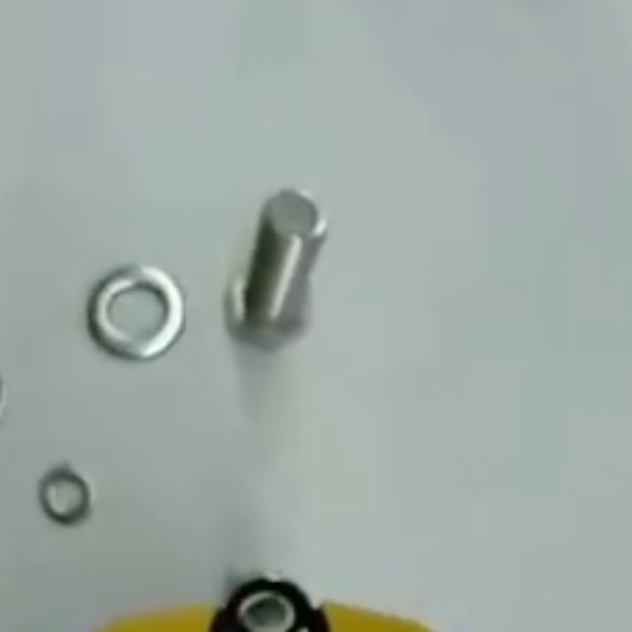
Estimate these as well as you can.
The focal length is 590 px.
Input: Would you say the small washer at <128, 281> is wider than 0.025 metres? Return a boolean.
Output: True
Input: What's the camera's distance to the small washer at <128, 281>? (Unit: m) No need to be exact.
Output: Around 0.22 metres
